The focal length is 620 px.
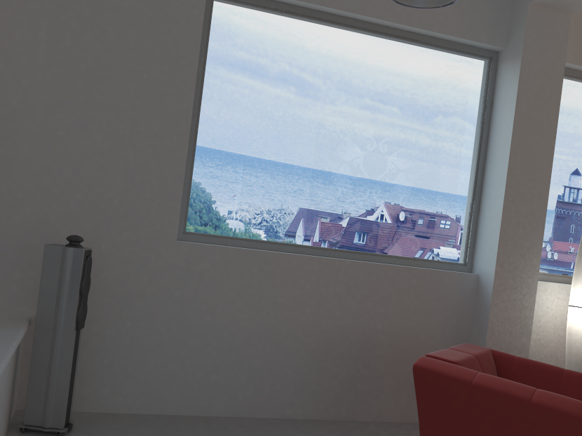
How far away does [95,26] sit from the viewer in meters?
4.06

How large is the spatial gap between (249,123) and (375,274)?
1.46 m

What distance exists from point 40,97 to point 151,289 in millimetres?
1445

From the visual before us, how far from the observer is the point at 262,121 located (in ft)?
14.9

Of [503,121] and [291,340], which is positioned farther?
[503,121]

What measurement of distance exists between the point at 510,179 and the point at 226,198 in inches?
85.2

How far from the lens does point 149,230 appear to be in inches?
165

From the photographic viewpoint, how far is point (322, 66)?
15.3 ft

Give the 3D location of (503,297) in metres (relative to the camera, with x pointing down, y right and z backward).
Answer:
(0.61, 1.63, -4.80)

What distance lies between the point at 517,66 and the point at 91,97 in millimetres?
3160

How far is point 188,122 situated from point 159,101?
23 cm

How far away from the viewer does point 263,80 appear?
4.54 m

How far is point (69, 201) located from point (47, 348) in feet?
3.19

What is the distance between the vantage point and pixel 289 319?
14.7 ft

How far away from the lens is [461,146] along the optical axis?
504 cm

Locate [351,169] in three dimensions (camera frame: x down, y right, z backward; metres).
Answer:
(-0.36, 0.46, -4.76)

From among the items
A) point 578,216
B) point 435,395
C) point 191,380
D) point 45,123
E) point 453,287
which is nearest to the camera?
point 435,395

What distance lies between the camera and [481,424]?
3.34m

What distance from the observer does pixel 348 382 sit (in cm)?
464

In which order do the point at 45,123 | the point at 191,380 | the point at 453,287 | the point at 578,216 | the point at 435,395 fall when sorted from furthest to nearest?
the point at 578,216 → the point at 453,287 → the point at 191,380 → the point at 45,123 → the point at 435,395

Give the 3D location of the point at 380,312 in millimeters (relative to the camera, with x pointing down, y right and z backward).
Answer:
(720, 676, -4710)

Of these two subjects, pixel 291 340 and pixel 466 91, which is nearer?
pixel 291 340
